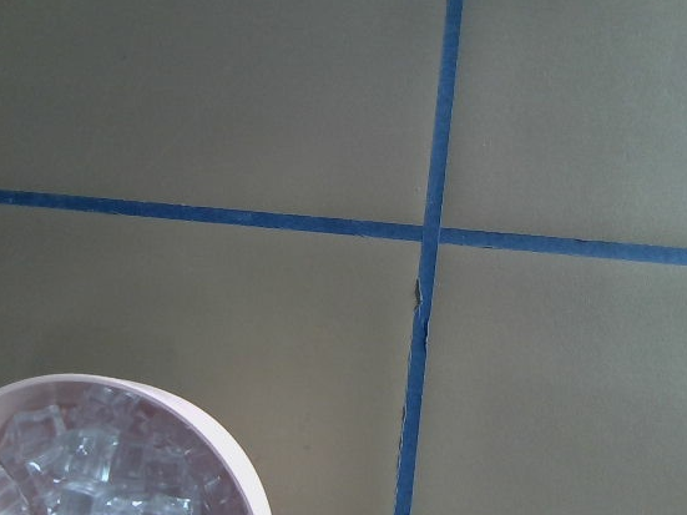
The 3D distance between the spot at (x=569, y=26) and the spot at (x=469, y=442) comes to two hundred sixty-four millimetres.
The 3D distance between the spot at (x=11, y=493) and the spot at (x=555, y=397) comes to three hundred nineteen millimetres.
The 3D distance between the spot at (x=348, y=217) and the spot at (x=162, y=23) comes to one hundred eighty-nine millimetres.
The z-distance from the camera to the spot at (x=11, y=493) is three hundred twenty-eight millimetres.
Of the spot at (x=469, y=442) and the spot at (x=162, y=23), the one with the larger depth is the spot at (x=162, y=23).
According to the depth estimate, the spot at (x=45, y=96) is four hundred nine millimetres from the camera.
